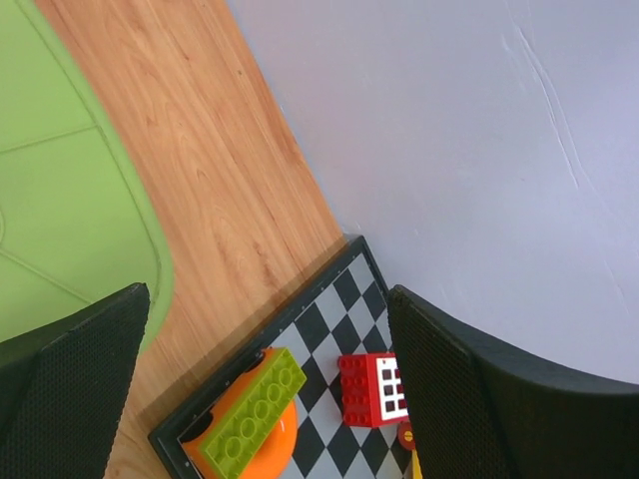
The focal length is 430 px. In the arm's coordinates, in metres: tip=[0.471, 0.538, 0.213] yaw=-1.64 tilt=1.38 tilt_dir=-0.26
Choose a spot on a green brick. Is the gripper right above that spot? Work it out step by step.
Green brick: pixel (230, 446)
Spot straight below the gripper: (130, 336)
Offset right in the picture ~ 0.095 m
Offset up in the picture ~ -0.053 m
Picture right, in the arm's axes = (cos(yaw), sin(yaw)) = (cos(-1.64), sin(-1.64)) = (-0.069, -0.998)
Picture up, in the arm's axes = (-sin(yaw), cos(yaw)) = (0.998, -0.069)
Move = offset right * picture right + offset up * picture up = 0.095 * (-0.069, -0.998) + (-0.053) * (0.998, -0.069) = (-0.059, -0.091) m
Target = tip + move = (0.471, 0.538) + (-0.059, -0.091) = (0.412, 0.447) m
Length of the move = sqrt((-0.059)**2 + (-0.091)**2) = 0.108 m
Lined up (within 0.02 m)? 0.108 >= 0.02, so no
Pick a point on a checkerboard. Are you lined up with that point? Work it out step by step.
Checkerboard: pixel (332, 324)
Spot straight below the gripper: (130, 336)
Offset right in the picture ~ 0.231 m
Offset up in the picture ~ 0.053 m
Picture right, in the arm's axes = (cos(yaw), sin(yaw)) = (cos(-1.64), sin(-1.64)) = (-0.069, -0.998)
Picture up, in the arm's axes = (-sin(yaw), cos(yaw)) = (0.998, -0.069)
Move = offset right * picture right + offset up * picture up = 0.231 * (-0.069, -0.998) + 0.053 * (0.998, -0.069) = (0.037, -0.234) m
Target = tip + move = (0.471, 0.538) + (0.037, -0.234) = (0.508, 0.304) m
Length of the move = sqrt(0.037**2 + (-0.234)**2) = 0.237 m
Lined up (within 0.02 m)? 0.237 >= 0.02, so no
